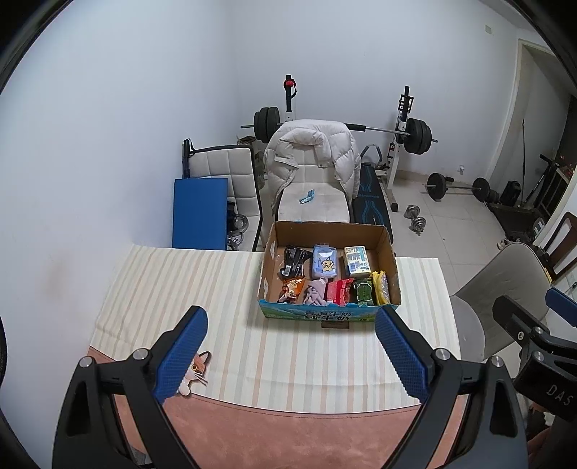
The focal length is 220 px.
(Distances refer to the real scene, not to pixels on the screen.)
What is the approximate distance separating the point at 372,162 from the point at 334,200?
117.5 cm

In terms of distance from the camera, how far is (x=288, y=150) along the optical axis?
57.49 inches

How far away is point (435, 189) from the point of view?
2.155 m

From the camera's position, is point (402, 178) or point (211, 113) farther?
point (402, 178)

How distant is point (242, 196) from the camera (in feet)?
3.769

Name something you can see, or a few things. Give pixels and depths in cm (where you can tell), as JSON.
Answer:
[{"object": "small cat-shaped soft toy", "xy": [196, 372]}, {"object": "striped tablecloth", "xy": [173, 289]}, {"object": "open cardboard box", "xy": [328, 315]}, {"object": "black packet", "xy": [294, 260], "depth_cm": 68.1}, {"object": "blue tissue pack", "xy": [325, 265], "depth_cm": 65.2}, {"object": "pink mat", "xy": [288, 433]}]

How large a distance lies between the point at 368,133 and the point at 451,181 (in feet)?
4.494

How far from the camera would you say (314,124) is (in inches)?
55.37

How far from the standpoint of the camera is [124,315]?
56.4 cm

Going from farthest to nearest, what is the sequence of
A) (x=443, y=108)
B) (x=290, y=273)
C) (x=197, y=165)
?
(x=443, y=108) > (x=197, y=165) > (x=290, y=273)

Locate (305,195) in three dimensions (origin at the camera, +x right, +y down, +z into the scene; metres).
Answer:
(0.111, -0.322, 1.560)

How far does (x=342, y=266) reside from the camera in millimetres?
678

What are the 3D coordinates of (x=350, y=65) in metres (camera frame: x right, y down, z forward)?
(0.554, -1.618, 1.506)

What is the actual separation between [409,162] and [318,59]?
5.185 ft

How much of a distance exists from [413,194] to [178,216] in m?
2.429

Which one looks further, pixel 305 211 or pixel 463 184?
pixel 463 184

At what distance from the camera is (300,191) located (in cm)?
158.7

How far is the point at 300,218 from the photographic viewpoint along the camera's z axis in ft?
4.671
